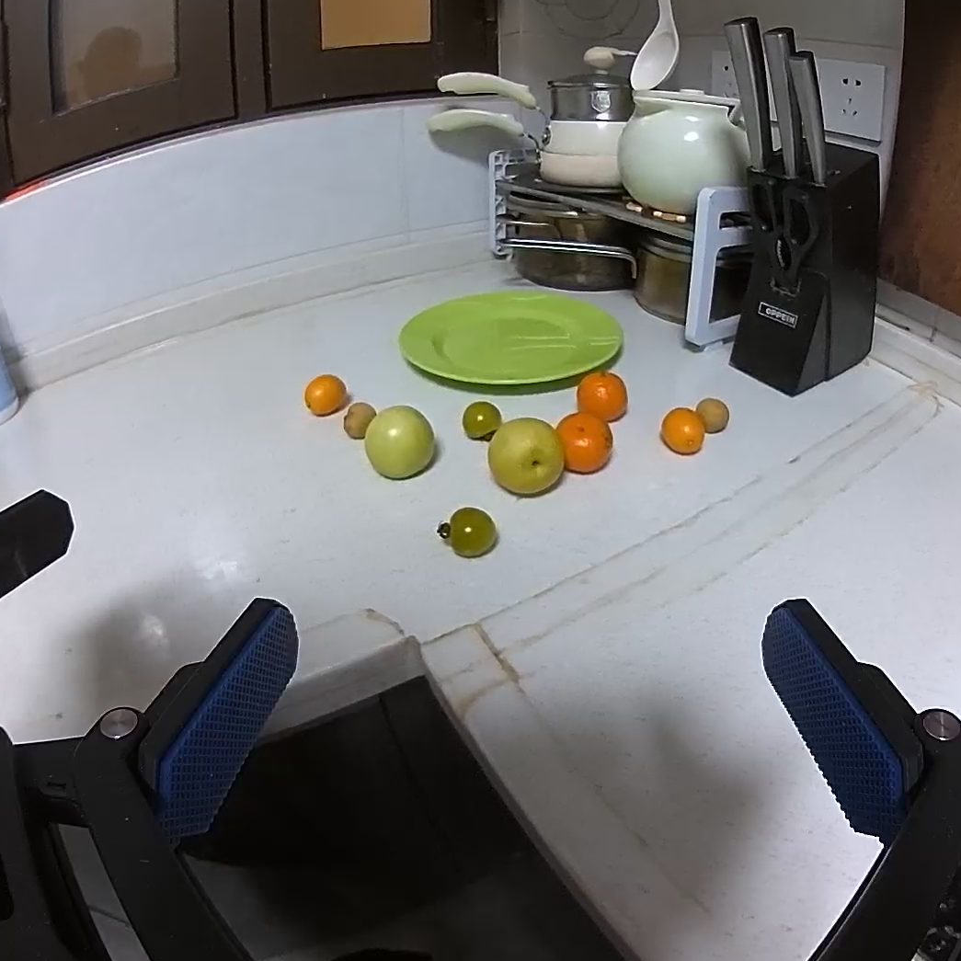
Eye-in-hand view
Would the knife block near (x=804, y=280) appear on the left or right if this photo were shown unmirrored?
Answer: Right
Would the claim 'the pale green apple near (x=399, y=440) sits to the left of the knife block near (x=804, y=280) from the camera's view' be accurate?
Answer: Yes
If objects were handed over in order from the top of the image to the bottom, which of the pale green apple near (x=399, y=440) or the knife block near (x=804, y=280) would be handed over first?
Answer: The knife block
